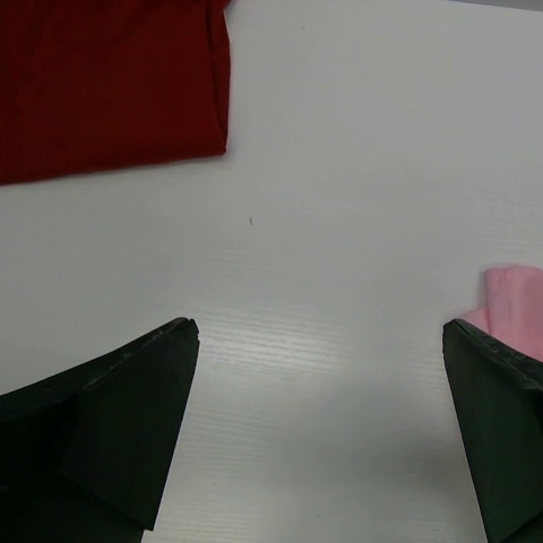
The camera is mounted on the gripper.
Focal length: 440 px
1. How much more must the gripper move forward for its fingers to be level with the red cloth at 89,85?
about 27.4 cm
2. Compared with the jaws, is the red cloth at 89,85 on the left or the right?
left
